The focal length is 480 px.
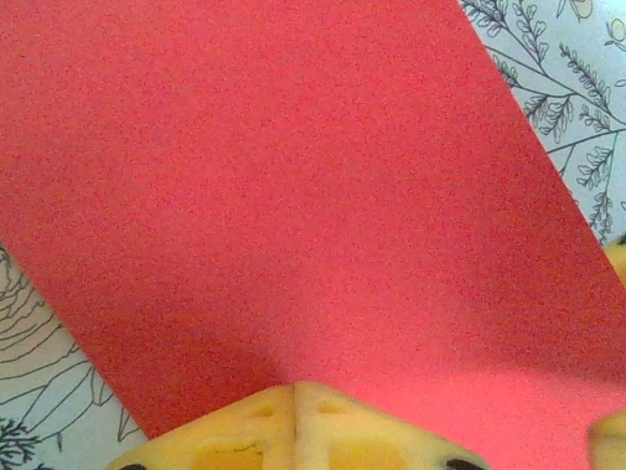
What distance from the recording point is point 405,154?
10.2 centimetres

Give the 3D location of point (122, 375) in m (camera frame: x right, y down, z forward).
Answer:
(-0.033, 0.024, 0.081)

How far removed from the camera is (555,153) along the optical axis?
13.5cm

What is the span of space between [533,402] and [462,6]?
9.6 centimetres

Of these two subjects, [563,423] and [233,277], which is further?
[563,423]

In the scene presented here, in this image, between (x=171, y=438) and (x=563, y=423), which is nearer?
(x=171, y=438)

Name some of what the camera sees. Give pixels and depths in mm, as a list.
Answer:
- partly folded red paper sheet (258,184): 90 mm

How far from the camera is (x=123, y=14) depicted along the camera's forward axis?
81mm

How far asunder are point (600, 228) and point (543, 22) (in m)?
0.060

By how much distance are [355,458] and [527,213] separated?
0.224 ft

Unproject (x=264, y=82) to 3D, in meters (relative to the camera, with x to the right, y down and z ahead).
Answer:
(-0.009, -0.029, 0.091)

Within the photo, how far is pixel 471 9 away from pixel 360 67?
4.3 cm

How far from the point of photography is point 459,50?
4.20 inches

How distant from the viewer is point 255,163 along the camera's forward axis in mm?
90

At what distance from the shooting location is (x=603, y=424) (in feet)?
0.267

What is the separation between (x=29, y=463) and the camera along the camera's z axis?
0.075 meters

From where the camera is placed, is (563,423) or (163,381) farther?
(563,423)

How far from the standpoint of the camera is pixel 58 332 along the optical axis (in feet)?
0.253
